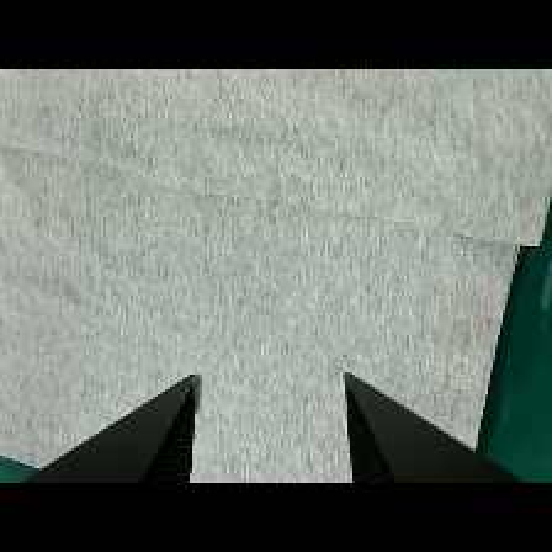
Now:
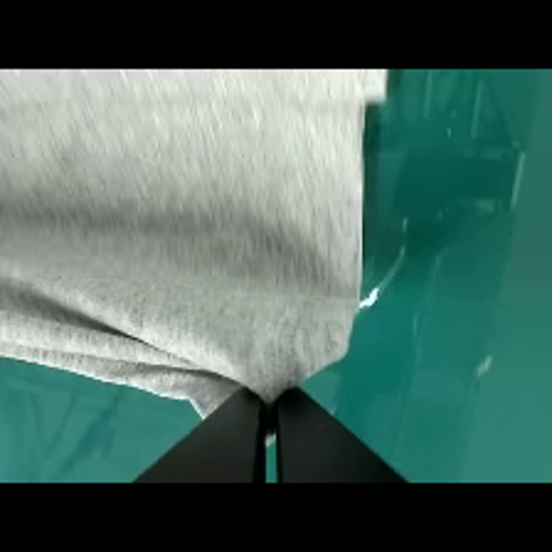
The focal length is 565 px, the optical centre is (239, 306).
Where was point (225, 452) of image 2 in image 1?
on the gripper
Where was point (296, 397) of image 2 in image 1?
on the gripper
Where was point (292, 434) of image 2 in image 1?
on the gripper
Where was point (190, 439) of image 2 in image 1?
on the gripper
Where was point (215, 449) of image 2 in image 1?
on the gripper
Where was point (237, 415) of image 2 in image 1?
on the gripper
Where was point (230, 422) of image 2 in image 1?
on the gripper
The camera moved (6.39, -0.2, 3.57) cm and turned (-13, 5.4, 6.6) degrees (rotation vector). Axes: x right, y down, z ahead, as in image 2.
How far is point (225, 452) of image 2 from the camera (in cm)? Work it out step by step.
Same point in image 1: it moves with the camera, so can't triangulate
Depth by eye ≈ 11.5 cm
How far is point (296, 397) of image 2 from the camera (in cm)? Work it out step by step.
Same point in image 1: it moves with the camera, so can't triangulate
Depth by eye ≈ 14.6 cm
